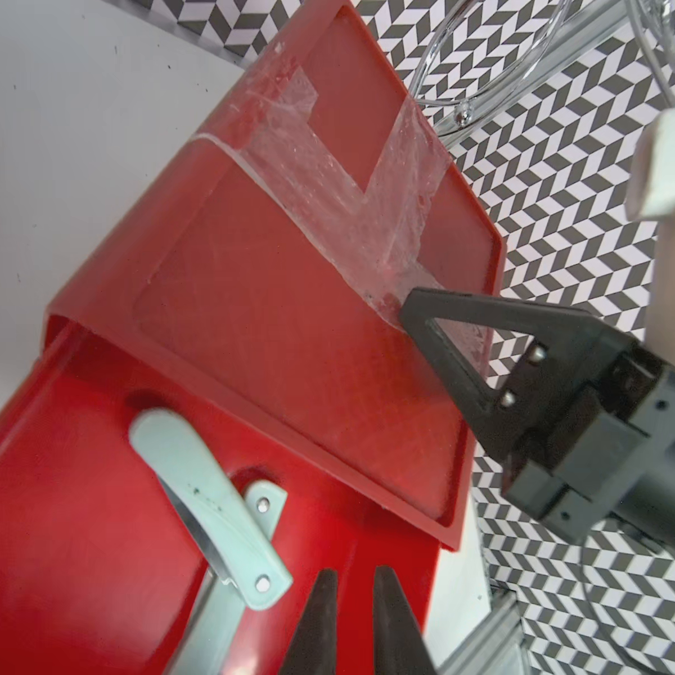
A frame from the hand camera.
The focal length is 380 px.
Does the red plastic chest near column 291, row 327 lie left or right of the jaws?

Left.

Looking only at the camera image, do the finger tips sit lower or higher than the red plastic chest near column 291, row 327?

Lower.

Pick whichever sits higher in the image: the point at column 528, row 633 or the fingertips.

The fingertips.

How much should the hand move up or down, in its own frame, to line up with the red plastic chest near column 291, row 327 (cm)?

Up 3.3 centimeters.

